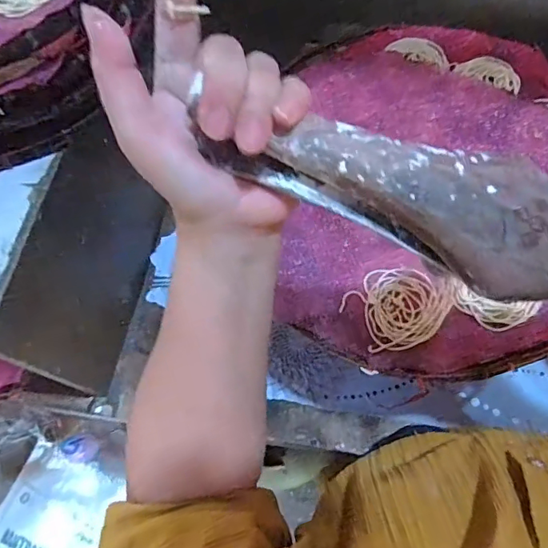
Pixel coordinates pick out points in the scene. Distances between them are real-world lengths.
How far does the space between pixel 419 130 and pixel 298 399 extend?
0.34 meters

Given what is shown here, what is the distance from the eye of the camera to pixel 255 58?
22.2 cm

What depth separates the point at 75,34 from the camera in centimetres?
41.3

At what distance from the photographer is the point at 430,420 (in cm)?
56.2

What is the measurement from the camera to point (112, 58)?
0.734ft

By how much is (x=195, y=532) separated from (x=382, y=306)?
0.22 m

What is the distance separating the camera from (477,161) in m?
0.22

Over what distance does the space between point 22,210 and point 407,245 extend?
35.4 centimetres

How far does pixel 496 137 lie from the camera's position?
1.494ft

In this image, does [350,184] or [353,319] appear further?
[353,319]

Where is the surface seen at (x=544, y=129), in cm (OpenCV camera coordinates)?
(26.9, -14.3, 45.3)

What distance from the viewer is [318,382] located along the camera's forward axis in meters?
0.60

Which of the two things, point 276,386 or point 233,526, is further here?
point 276,386

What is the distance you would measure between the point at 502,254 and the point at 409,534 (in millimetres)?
170

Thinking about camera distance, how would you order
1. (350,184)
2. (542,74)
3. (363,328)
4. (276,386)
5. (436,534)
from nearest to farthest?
(350,184) < (436,534) < (363,328) < (542,74) < (276,386)

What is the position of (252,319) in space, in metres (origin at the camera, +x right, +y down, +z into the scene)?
(-0.010, 0.026, 0.282)

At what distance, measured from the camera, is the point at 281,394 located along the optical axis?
0.60 metres

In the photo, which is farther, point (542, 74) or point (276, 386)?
point (276, 386)

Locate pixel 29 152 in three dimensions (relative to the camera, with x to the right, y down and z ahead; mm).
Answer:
(-214, -109, 472)

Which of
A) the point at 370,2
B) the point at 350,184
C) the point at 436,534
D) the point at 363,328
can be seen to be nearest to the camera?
the point at 350,184

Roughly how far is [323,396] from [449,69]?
0.40m

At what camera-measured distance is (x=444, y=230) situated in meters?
0.22

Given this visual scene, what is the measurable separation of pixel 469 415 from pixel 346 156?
453 millimetres
